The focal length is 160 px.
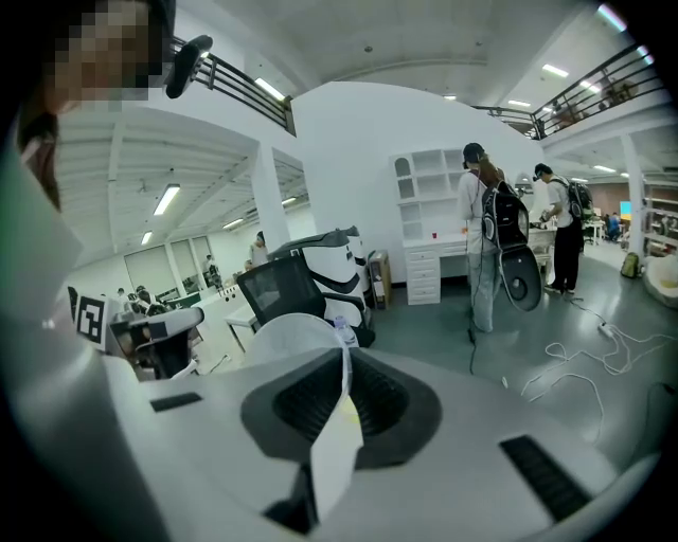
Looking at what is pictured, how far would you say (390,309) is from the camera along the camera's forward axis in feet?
6.17

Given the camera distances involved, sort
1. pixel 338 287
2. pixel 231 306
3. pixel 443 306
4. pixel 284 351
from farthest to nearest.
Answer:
pixel 231 306 → pixel 443 306 → pixel 338 287 → pixel 284 351

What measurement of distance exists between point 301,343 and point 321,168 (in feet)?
8.68

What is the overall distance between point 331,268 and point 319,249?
0.540 ft

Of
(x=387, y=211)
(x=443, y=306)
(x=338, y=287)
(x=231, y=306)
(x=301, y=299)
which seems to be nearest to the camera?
(x=301, y=299)

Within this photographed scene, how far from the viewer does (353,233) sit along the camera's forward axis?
76.13 inches

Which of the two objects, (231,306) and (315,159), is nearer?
(315,159)

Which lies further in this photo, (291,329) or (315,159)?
(315,159)

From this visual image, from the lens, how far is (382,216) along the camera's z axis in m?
2.16

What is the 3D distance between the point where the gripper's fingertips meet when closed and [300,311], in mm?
963

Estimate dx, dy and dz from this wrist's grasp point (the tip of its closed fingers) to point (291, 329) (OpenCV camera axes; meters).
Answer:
(-0.038, -0.002, 0.019)

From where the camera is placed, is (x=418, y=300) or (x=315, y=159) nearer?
(x=418, y=300)

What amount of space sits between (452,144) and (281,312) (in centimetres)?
271.9

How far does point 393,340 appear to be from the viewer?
137.6 centimetres

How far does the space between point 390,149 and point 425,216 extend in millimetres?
1037

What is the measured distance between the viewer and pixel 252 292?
0.83 m

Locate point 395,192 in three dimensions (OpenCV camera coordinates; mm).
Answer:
(628, -970, 1848)

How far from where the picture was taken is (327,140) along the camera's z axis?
6.656ft

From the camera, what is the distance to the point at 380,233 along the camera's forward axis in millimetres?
2245

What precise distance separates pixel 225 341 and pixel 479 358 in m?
3.36

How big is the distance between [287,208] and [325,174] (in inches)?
118.67

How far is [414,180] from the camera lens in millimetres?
1722

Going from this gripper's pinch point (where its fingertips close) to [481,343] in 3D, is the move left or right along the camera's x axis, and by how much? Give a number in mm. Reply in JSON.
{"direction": "right", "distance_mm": 1145}

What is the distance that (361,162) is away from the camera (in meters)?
2.00

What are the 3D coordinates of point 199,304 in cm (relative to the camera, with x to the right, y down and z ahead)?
(-314.5, 76.5, 267.9)

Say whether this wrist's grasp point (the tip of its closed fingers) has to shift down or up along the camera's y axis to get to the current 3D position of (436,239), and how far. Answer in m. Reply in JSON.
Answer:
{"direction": "up", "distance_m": 0.403}

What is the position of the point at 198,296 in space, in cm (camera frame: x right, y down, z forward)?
(-476.1, 90.9, 403.5)
